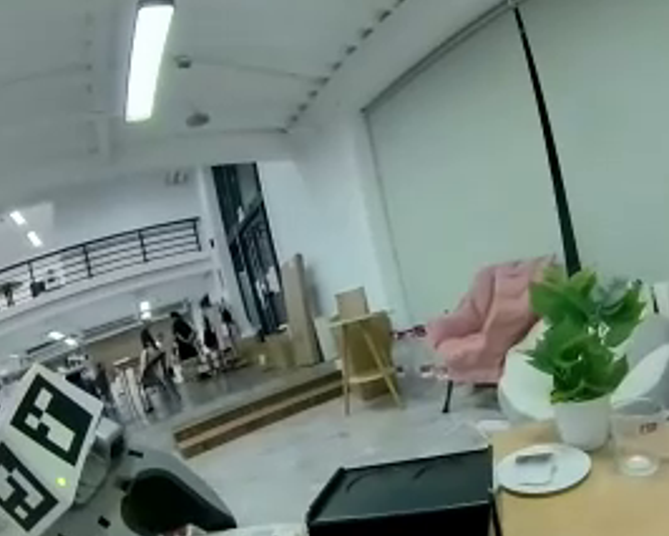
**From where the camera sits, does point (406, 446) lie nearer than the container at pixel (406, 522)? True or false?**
False.

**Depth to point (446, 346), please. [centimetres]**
214.5

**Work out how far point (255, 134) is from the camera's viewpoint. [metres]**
4.421

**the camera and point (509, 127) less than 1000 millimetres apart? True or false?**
False.

